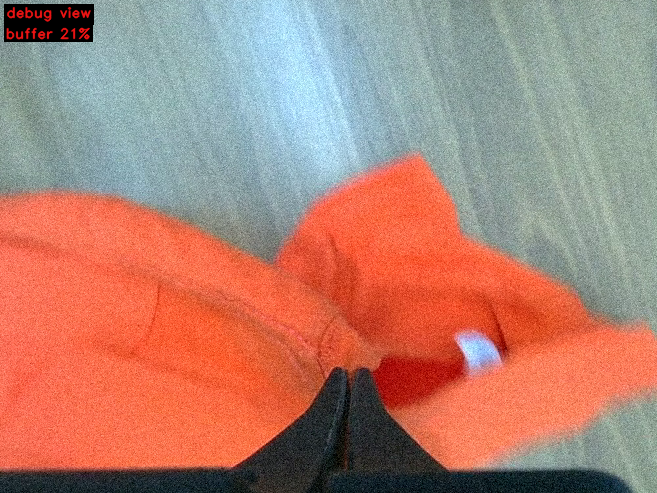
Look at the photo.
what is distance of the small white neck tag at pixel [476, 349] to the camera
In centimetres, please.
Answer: 29.1 cm.
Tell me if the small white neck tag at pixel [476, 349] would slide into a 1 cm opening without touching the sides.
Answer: No.
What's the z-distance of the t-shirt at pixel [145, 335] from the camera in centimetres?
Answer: 28.4 cm.
